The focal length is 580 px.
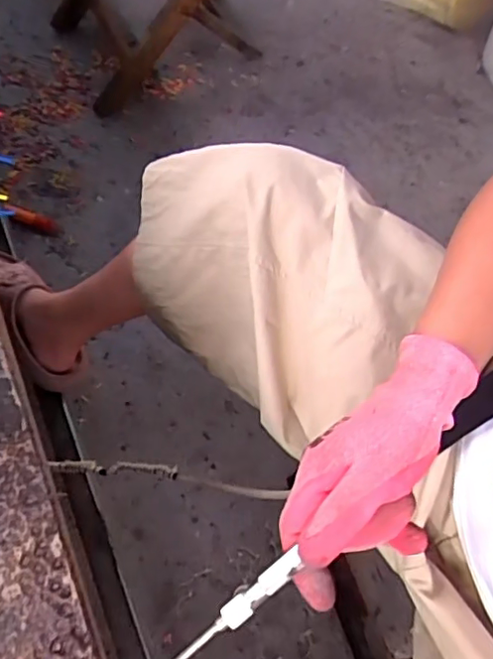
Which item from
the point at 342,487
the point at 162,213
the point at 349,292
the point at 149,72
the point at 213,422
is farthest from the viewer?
the point at 149,72

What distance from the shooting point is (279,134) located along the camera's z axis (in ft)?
4.005

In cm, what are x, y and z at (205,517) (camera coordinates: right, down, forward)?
(-6.3, 28.8, 90.5)

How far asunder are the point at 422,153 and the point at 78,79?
0.772 meters

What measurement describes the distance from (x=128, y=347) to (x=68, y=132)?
1.652 feet

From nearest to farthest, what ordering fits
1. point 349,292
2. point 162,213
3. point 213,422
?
point 349,292 → point 162,213 → point 213,422

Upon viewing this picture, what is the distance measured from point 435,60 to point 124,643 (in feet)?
4.359

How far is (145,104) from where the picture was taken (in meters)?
1.229

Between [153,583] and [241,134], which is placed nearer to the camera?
[153,583]

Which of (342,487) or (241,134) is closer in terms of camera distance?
(342,487)

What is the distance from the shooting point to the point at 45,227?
1.078m

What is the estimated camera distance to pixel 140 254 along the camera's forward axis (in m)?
0.657

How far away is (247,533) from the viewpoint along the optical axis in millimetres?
901

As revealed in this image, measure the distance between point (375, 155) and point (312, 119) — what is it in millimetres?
160

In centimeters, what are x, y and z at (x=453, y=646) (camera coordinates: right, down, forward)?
(14.5, 22.1, 42.2)

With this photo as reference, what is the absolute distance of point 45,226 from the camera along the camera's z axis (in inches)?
42.44

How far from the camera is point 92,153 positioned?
1165 millimetres

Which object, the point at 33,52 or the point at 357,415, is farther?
the point at 33,52

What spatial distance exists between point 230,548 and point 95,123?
34.49 inches

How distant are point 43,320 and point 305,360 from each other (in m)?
0.394

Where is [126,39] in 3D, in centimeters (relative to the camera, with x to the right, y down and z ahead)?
(-26.4, -64.0, 123.0)

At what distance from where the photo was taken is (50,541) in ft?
1.215

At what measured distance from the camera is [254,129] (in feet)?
3.995
